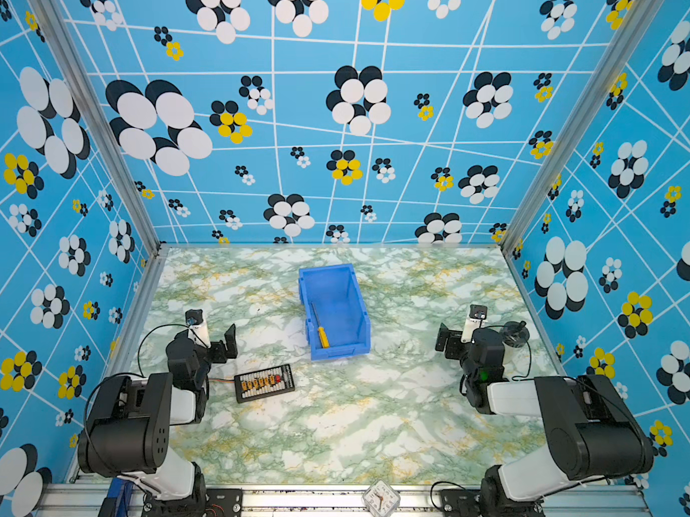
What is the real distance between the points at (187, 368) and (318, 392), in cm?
34.0
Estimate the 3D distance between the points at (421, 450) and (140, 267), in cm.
98.1
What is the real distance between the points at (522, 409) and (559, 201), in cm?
68.9
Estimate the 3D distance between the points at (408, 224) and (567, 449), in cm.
83.7
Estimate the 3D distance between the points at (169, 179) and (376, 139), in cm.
60.3
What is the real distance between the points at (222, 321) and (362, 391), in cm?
42.6
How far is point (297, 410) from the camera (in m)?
0.885
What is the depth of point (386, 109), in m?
0.923
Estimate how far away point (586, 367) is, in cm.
91.1
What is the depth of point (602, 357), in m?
0.865
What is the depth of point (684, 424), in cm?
68.7
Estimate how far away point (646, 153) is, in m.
0.758
